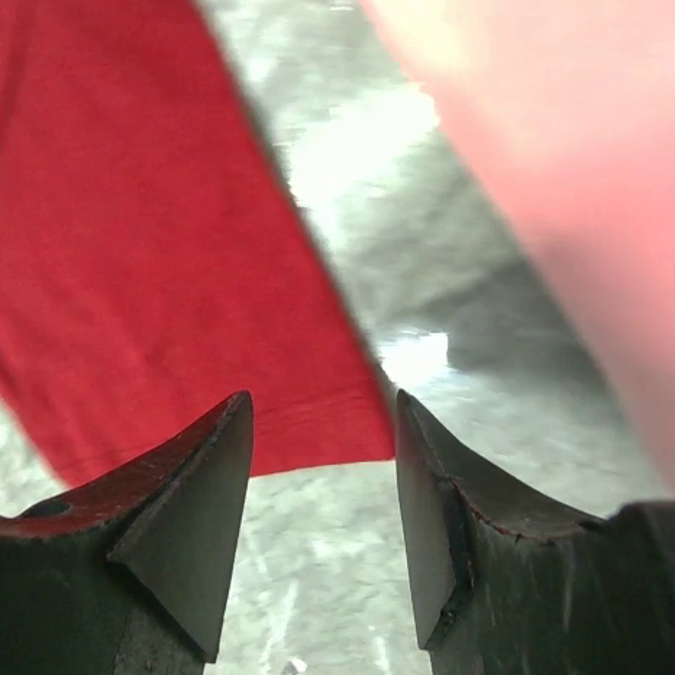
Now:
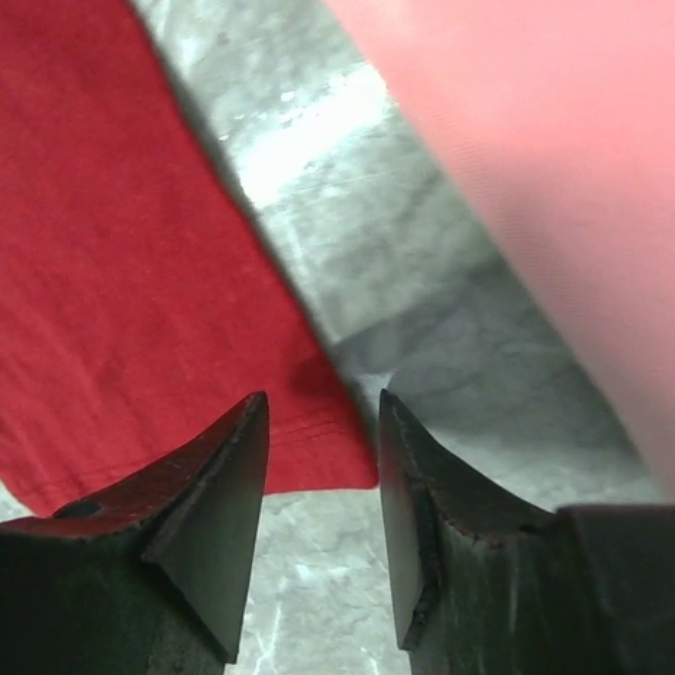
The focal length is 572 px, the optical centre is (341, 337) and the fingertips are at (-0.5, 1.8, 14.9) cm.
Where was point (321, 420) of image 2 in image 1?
[348, 396]
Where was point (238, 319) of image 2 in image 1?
[280, 304]
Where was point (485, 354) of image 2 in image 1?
[499, 337]
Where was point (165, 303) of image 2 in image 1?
[215, 289]
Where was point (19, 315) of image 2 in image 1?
[79, 297]
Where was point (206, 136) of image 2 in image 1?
[263, 142]
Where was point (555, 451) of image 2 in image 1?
[557, 428]
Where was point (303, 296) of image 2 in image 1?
[339, 284]
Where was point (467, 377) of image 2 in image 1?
[481, 358]
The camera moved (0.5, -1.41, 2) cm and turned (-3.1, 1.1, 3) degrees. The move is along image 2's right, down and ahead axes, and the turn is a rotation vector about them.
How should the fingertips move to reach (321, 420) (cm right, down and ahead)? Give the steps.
Same point in image 1: (348, 396)
Lens distortion: small
With the camera's turn undone = (348, 396) rotated by (3.1, -1.1, -3) degrees = (339, 365)
Parallax in y = 365 − 420 = -55 px
Pixels from centre = 365 − 337 = 28 px
Depth = (focal length × move down − pixels from centre × move ahead) / parallax = (572 × (-1.41) − 28 × 2) / (-55) = (-806.52 − 56) / (-55) = -862.52 / (-55) = 15.7 cm
Right of the camera = (x − centre x) × depth / focal length = (321 − 341) × 15.7 / 572 = -0.5 cm
Down from the camera = (y − centre y) × depth / focal length = (420 − 337) × 15.7 / 572 = 2.3 cm
Offset = (right, down, depth) − fingertips = (-0.5, 2.3, 15.7) − (-0.5, 1.8, 14.9) = (0.0, 0.5, 0.8) cm
Would the fingertips close on that exact spot? yes
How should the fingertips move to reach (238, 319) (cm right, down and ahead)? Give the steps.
Same point in image 1: (280, 304)
Lens distortion: small
With the camera's turn undone = (280, 304) rotated by (3.1, -1.1, -3) degrees = (266, 276)
Parallax in y = 276 − 319 = -43 px
Pixels from centre = 276 − 337 = -61 px
Depth = (focal length × move down − pixels from centre × move ahead) / parallax = (572 × (-1.41) − (-61) × 2) / (-43) = (-806.52 − (-122)) / (-43) = -684.52 / (-43) = 15.9 cm
Right of the camera = (x − centre x) × depth / focal length = (238 − 341) × 15.9 / 572 = -2.9 cm
Down from the camera = (y − centre y) × depth / focal length = (319 − 337) × 15.9 / 572 = -0.5 cm
Offset = (right, down, depth) − fingertips = (-2.9, -0.5, 15.9) − (-0.5, 1.8, 14.9) = (-2.4, -2.3, 1.0) cm
Would the fingertips close on that exact spot? no
